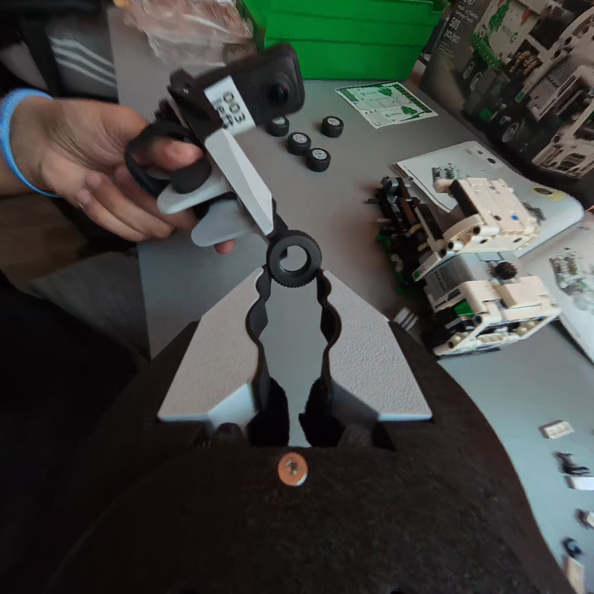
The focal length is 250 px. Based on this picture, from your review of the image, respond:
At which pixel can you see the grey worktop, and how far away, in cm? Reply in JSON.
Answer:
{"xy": [321, 205], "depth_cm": 28.7}

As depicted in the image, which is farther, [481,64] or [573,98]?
[481,64]

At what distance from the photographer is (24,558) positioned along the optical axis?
0.581 ft

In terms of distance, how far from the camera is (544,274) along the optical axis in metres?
0.262

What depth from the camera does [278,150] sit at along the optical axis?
1.058 feet

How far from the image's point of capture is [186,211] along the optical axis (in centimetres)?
18.6

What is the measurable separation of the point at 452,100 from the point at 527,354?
17.21 inches

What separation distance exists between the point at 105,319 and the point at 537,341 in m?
0.503

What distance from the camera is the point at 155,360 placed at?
0.258ft

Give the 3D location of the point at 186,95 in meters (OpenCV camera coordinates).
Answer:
(-0.062, -0.113, 0.139)

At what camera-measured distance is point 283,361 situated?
19.9 cm

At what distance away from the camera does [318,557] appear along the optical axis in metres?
0.039

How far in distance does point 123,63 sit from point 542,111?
0.596 metres

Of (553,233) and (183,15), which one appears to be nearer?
(553,233)

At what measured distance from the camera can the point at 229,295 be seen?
10.9 cm

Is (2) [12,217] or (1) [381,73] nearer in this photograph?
(1) [381,73]

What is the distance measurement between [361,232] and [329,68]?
1.123 ft

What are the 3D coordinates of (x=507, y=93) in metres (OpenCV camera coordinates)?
(0.306, -0.296, 0.362)

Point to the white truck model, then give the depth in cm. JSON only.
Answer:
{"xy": [466, 273], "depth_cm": 18.5}
